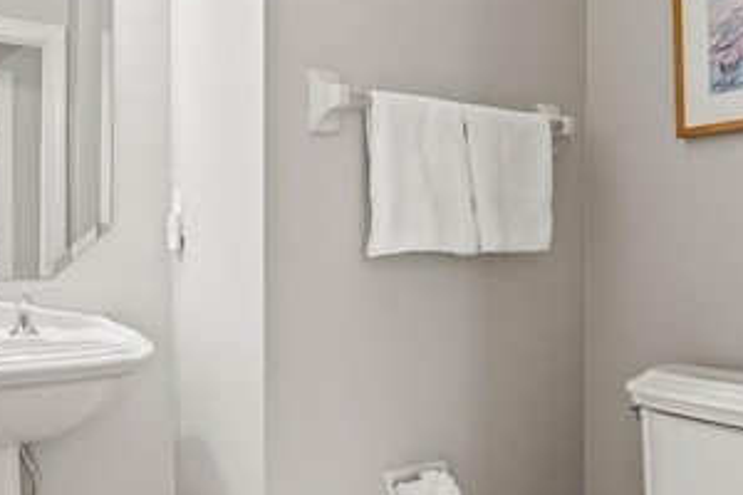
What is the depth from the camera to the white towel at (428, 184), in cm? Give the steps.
Edge pixels: (421, 95), (421, 254)
Actual size across the line of sight ≈ 30.9 cm
Size in pixels = 254 − 95 = 159 px
Focal length ≈ 780 px
Depth = focal length × actual size ÷ size in pixels = 780 × 30.9 ÷ 159 = 151.6 cm
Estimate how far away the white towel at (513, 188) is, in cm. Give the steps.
Edge pixels: (507, 109), (507, 254)
Actual size across the line of sight ≈ 30.6 cm
Size in pixels = 254 − 109 = 145 px
Depth = focal length × actual size ÷ size in pixels = 780 × 30.6 ÷ 145 = 164.6 cm
